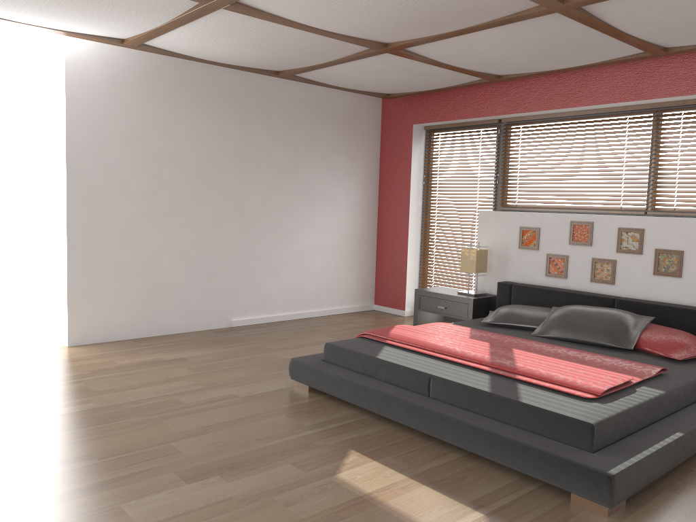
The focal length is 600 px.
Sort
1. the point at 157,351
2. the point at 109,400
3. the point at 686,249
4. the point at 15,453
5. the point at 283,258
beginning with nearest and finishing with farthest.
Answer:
the point at 15,453 → the point at 109,400 → the point at 686,249 → the point at 157,351 → the point at 283,258

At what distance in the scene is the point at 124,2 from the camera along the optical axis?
352cm

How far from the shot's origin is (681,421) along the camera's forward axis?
9.92 feet

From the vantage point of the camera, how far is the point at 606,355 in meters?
3.65

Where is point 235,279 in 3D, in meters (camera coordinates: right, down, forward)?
(-1.09, 0.18, 5.82)

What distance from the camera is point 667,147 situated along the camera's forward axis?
4729 mm

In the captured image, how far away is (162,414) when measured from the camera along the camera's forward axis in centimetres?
341

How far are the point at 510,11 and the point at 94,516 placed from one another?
3347mm

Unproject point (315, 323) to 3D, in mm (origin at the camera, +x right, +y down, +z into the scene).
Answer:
(-330, 635, 6158)

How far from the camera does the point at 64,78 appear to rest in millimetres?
4676

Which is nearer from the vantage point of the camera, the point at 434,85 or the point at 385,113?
the point at 434,85

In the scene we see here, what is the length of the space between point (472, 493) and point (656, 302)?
2.62 metres

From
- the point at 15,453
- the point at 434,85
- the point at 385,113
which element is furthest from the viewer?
the point at 385,113

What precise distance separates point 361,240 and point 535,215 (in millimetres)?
2147

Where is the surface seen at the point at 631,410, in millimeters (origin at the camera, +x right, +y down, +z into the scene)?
(1323, 700, 2816)

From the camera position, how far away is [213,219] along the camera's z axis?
221 inches

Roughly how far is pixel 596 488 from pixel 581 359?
1.29 metres

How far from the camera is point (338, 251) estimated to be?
664 cm

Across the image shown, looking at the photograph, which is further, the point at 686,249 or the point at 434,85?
the point at 434,85

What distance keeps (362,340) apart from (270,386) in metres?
0.68

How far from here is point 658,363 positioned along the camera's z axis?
368cm

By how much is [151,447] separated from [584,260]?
3.68 metres
